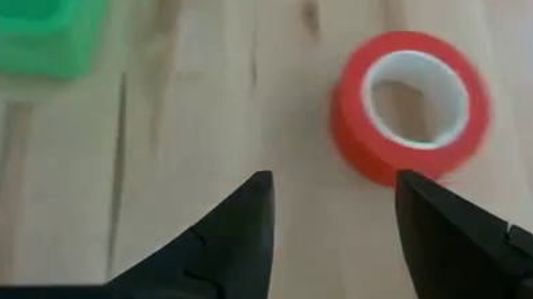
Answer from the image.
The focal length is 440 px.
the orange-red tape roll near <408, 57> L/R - Right
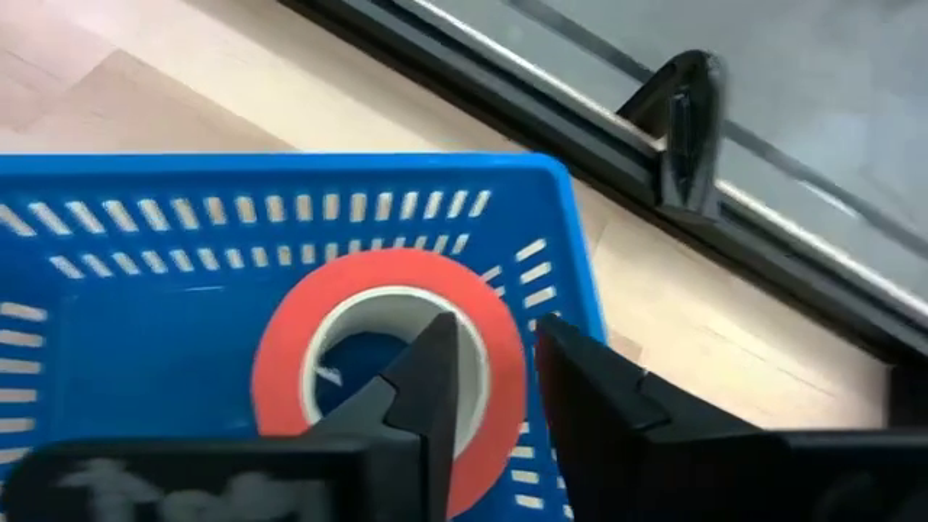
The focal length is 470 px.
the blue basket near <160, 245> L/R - Left
